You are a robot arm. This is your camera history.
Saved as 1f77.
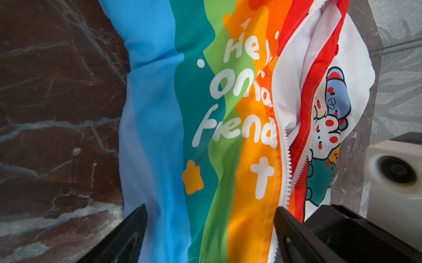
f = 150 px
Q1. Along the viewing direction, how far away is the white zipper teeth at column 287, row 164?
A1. 13.0 cm

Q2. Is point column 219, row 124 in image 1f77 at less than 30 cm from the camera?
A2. yes

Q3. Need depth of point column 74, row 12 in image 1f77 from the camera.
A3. 9.0 cm

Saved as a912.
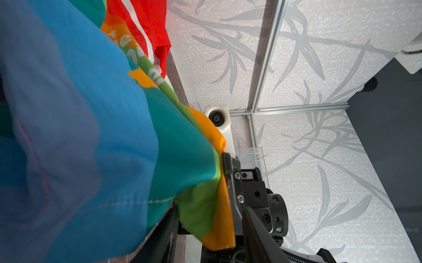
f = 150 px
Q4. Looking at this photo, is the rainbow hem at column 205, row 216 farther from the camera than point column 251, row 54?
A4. no

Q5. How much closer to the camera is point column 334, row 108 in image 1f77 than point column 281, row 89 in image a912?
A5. 54.1 cm

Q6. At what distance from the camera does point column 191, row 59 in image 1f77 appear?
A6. 11.2 cm

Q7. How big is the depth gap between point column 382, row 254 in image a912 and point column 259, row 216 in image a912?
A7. 46.4 cm

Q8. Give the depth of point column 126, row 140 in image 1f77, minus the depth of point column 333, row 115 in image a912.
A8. -80.2 cm

